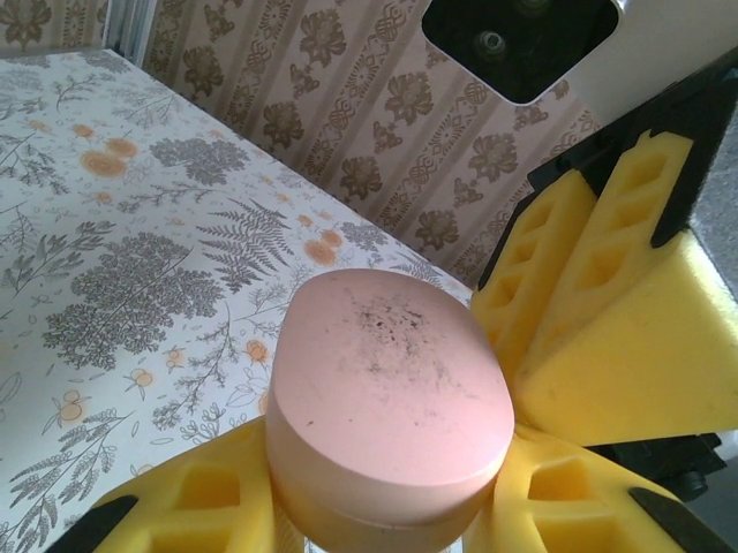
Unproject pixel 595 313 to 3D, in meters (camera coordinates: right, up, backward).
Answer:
(0.037, -0.006, -0.074)

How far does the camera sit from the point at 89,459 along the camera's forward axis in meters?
0.264

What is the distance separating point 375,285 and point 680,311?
0.171 ft

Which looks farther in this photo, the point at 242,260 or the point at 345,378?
the point at 242,260

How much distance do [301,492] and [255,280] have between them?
395 mm

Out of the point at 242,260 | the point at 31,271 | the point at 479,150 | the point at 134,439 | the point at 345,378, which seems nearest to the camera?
the point at 345,378

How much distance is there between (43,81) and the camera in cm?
48.8

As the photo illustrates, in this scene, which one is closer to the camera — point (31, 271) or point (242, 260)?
point (31, 271)

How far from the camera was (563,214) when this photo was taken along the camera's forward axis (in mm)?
108

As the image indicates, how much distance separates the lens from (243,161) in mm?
583

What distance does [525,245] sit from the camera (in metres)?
0.114

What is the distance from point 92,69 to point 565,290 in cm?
66.1

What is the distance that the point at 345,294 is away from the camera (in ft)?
0.284

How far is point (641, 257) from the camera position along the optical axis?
72 mm

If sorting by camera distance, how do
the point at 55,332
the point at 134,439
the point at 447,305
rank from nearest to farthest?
the point at 447,305
the point at 134,439
the point at 55,332

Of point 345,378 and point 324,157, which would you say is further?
point 324,157

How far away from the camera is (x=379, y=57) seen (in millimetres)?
592

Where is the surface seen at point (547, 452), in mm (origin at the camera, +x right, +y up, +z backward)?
(28, -28, -72)

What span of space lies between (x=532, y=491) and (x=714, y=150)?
63 millimetres

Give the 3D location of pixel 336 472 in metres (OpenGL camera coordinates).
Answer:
(-0.005, -0.025, -0.057)

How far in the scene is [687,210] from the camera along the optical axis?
0.070 m

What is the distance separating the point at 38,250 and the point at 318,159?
1.371 ft

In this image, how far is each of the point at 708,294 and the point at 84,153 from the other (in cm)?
51.9
